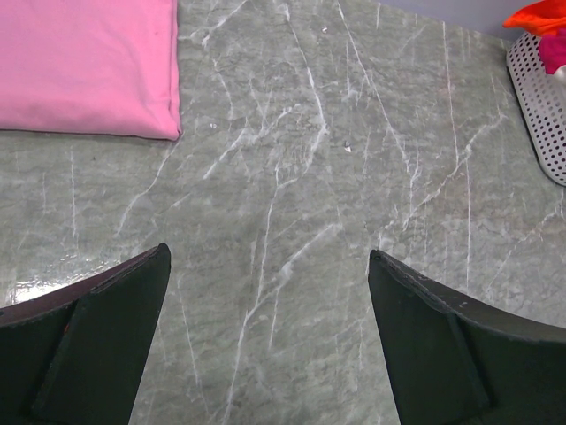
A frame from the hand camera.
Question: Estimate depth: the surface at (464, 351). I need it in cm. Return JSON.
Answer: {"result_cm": 7.1}

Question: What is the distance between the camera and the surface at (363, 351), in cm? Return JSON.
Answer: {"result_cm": 37.3}

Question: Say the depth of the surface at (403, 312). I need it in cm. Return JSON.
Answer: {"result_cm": 10.7}

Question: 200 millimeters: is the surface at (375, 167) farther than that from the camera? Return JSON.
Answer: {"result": true}

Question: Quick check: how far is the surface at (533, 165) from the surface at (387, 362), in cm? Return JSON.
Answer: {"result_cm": 64.8}

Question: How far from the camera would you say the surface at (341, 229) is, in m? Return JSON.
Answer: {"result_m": 0.411}

